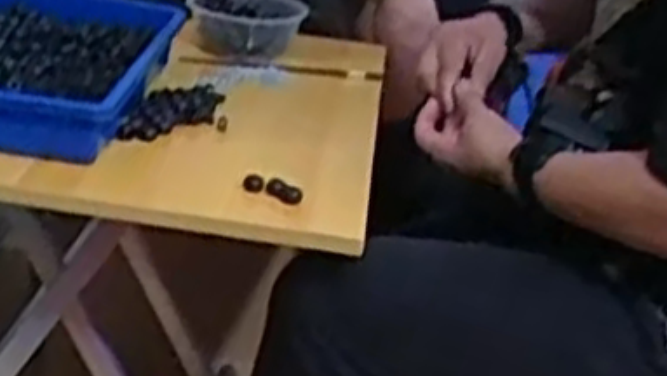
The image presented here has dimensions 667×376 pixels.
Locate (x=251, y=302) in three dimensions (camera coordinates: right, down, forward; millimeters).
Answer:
(-105, 147, 1511)

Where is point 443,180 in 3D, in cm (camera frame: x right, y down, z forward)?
(10.6, -0.8, 114.8)

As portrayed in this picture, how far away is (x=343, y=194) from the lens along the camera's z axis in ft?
3.689

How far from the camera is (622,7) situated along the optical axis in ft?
3.421

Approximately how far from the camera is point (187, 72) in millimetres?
1327

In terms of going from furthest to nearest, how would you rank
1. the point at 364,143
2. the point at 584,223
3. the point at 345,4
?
the point at 345,4 > the point at 364,143 > the point at 584,223

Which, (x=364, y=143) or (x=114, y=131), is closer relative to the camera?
(x=114, y=131)

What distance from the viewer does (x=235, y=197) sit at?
1027 mm

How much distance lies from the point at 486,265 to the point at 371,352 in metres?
0.130

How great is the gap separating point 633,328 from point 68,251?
1.968 feet

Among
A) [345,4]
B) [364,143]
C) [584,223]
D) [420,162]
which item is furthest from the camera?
[345,4]

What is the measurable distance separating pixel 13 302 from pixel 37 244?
0.559 metres

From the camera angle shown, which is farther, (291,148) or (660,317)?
(291,148)

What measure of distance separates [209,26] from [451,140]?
0.400 metres

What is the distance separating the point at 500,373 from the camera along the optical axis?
3.469ft

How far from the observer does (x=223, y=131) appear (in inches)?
46.24

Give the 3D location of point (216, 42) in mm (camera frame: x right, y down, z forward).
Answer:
(-139, -174, 1396)

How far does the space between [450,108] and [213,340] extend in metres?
0.552

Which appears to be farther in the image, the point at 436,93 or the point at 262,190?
the point at 436,93

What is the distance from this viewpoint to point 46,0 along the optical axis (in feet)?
4.359

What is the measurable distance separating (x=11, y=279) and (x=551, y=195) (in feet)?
3.225

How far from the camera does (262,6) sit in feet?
4.504

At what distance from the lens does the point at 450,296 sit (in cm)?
105.4
